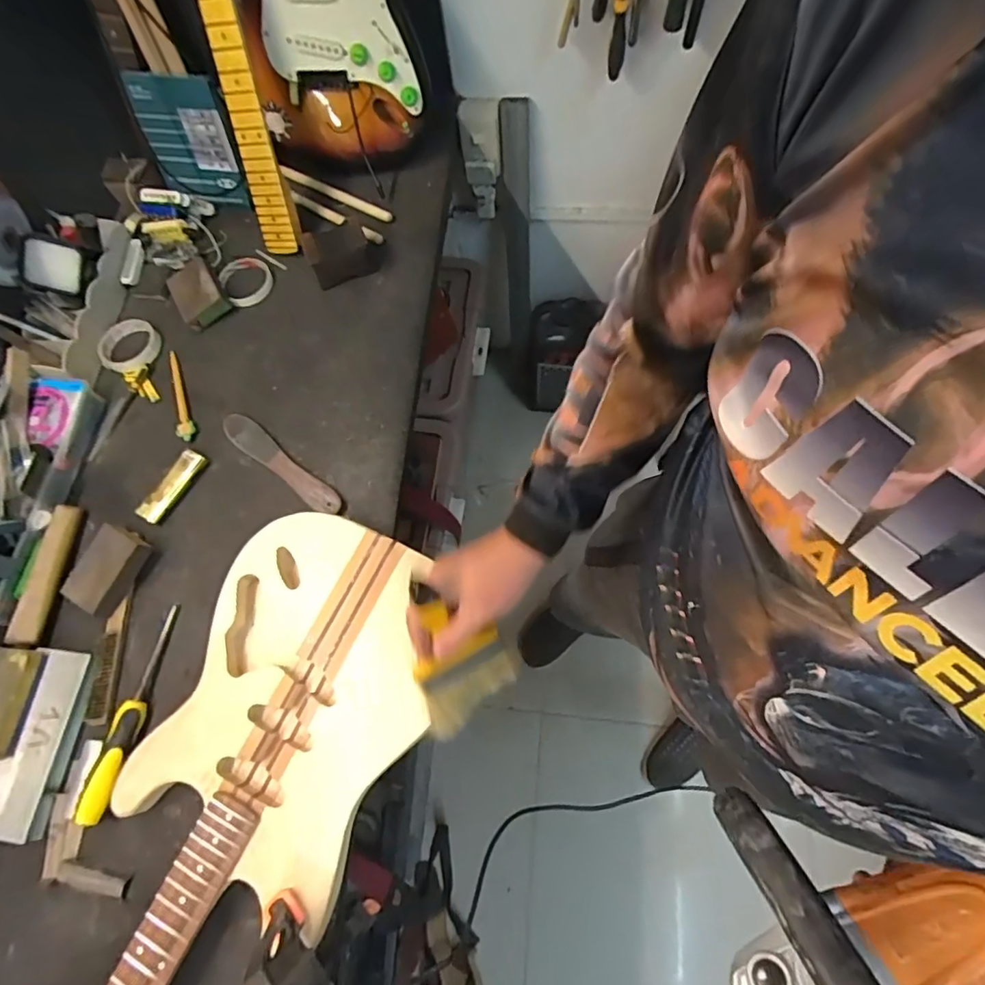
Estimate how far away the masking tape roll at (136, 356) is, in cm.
82.7
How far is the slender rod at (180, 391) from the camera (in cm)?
79.4
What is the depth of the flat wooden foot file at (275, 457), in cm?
75.3
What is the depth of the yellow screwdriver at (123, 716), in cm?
63.7
